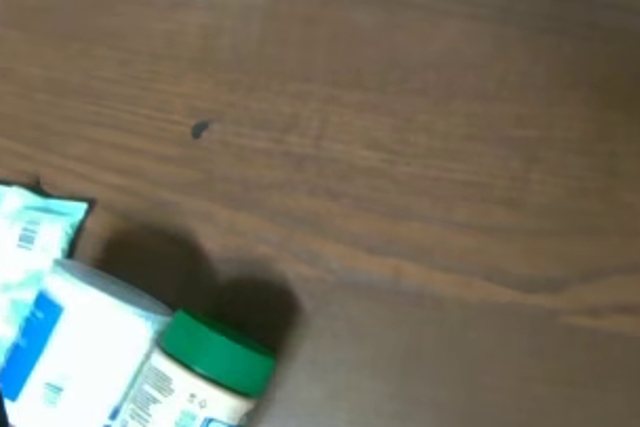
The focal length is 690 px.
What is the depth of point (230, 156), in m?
0.466
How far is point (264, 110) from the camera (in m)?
0.472
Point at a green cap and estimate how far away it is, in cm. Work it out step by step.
Pixel: (201, 343)
Edges: (166, 328), (268, 379)
Size in the image = sqrt((268 - 166)^2 + (379 - 328)^2) = 114 px
Actual size: about 6.4 cm
Distance from the camera = focal length * actual size / size in the image = 690 * 6.4 / 114 = 38.7 cm
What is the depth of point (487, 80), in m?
0.464
